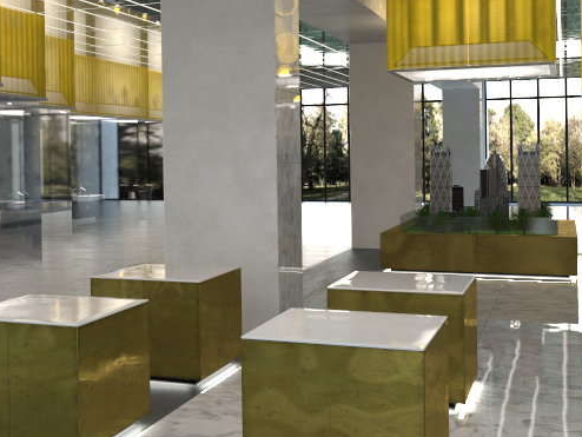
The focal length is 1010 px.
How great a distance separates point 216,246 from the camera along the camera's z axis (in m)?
13.9

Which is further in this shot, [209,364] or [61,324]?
[209,364]

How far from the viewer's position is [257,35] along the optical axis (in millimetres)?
13626

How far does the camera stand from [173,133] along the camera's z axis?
45.9 feet

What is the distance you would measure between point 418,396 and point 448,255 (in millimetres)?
14338

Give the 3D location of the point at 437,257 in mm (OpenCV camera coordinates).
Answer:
(2831, 764, 21504)

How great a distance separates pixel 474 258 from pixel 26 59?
1057 cm

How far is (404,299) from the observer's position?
1029 centimetres

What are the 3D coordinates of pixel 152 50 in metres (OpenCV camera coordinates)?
(-4.37, -5.39, 31.91)

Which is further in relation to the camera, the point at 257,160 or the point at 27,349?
the point at 257,160

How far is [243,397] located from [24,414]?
1876 millimetres

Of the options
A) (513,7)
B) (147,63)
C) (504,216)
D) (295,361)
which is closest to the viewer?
(295,361)

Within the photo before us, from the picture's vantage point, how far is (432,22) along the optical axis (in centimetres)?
2089

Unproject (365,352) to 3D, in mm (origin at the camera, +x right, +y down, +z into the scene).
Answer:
(483, 932, 7356)

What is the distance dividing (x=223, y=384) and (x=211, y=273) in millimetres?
1233

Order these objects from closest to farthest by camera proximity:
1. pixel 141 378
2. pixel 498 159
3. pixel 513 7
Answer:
pixel 141 378, pixel 513 7, pixel 498 159

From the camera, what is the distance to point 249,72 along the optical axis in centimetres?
1368

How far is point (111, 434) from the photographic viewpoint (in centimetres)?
855

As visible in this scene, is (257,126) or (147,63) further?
(147,63)

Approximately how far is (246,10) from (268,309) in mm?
4034

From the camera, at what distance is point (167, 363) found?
10.9 metres

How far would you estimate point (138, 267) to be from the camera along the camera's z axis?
39.3ft

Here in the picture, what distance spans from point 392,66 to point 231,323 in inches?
415
